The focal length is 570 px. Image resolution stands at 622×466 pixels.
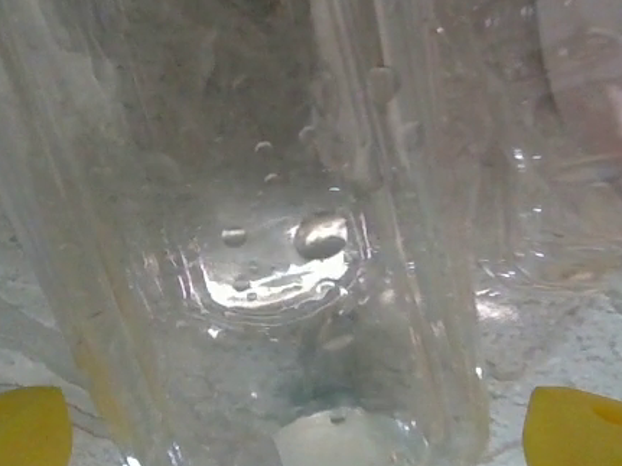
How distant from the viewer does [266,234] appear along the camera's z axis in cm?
12.8

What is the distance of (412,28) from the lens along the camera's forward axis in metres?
0.114

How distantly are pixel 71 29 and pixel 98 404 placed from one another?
0.088 meters

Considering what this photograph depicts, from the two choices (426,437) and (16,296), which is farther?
(426,437)

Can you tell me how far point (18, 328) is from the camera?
127 millimetres

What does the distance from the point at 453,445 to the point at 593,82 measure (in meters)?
0.101

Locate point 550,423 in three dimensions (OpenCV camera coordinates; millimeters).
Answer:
(36, 28, 87)

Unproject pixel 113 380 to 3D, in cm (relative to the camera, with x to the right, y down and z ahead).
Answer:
(-4.8, 3.6, 13.7)

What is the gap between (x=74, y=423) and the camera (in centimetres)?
14.0

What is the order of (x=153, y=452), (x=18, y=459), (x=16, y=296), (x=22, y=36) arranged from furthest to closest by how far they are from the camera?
(x=153, y=452) > (x=16, y=296) > (x=22, y=36) > (x=18, y=459)

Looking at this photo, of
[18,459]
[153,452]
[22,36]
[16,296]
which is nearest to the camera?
[18,459]

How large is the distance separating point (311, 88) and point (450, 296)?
0.062 m

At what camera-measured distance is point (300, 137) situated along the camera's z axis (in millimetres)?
120

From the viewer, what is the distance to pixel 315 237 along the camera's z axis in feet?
0.427

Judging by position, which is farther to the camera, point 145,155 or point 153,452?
point 153,452

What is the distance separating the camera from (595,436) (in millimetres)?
76

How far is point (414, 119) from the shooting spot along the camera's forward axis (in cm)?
12.2

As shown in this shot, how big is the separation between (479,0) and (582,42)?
0.083 ft

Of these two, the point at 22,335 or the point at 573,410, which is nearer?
the point at 573,410

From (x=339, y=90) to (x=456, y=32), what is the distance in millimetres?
27

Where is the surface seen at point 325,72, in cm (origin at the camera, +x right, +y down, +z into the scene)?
(0.3, -3.3, 11.5)

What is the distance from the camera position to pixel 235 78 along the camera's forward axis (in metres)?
0.113

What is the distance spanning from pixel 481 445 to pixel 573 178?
78 mm
